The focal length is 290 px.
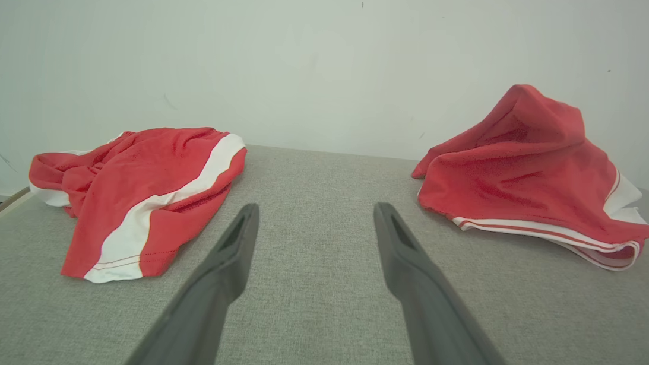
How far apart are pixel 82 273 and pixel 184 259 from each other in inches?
3.06

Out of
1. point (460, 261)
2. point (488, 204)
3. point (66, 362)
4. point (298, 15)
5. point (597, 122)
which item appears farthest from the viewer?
point (597, 122)

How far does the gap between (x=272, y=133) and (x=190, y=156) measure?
0.322 metres

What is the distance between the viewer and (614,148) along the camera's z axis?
70.9cm

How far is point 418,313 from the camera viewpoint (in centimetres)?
6.9

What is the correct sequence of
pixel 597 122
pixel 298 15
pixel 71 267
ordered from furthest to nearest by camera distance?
pixel 597 122 → pixel 298 15 → pixel 71 267

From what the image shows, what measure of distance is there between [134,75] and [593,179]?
2.691 feet

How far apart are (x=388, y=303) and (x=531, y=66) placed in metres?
0.664

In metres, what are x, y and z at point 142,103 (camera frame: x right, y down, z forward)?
(-0.417, -0.182, 0.648)

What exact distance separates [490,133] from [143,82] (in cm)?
68.1

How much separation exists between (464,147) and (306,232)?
209 mm

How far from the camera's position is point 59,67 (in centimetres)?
60.6

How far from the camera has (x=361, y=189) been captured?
0.371 m

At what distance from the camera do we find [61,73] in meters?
0.612

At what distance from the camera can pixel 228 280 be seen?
0.078 m

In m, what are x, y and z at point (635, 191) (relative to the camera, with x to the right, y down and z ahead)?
(0.409, 0.011, 0.366)

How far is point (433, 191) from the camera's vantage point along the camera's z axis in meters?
0.335

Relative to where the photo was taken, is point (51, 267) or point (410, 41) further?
point (410, 41)

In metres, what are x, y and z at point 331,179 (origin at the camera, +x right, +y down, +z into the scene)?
(0.010, -0.003, 0.388)

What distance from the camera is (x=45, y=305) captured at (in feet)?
0.623

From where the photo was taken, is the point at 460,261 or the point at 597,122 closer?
the point at 460,261

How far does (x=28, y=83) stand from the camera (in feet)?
2.026
